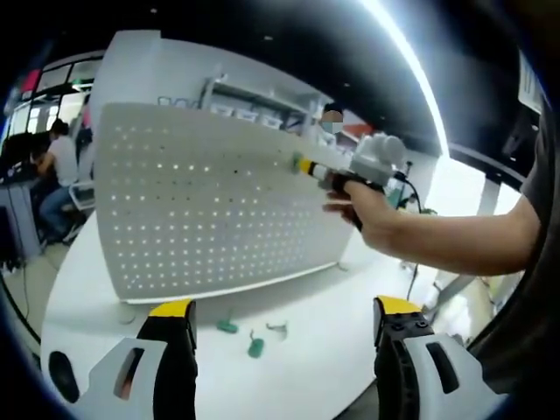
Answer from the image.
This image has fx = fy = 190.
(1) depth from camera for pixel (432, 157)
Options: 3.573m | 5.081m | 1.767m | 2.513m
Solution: 3.573m
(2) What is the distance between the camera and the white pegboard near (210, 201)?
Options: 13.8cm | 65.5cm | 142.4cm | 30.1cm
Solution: 30.1cm
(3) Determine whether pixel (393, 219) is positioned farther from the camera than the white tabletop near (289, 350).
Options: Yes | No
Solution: No
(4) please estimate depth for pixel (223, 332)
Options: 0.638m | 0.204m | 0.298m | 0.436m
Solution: 0.298m
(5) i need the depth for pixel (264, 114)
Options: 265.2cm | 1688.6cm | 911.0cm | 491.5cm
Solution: 265.2cm
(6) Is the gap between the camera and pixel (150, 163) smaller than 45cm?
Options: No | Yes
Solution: Yes
